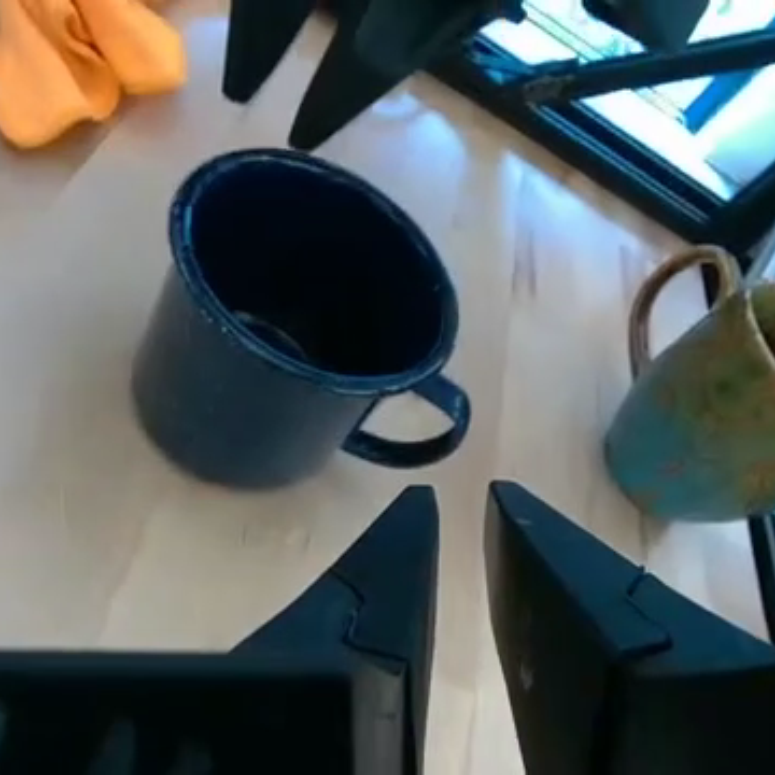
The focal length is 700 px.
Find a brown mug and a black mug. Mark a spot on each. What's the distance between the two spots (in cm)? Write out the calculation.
Brown mug: pixel (756, 418), depth ≈ 30.2 cm
Black mug: pixel (302, 326), depth ≈ 29.1 cm
Offset across the image ≈ 20.0 cm
Depth offset = 30.2 - 29.1 = 1.1 cm
Total distance = √(offset across the image² + depth offset²) = √(20.0² + 1.1²) = 20.0 cm
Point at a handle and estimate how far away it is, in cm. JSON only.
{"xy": [379, 451], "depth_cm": 27.9}
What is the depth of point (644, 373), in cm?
36.9
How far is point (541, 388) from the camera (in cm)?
39.6
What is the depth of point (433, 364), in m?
0.215
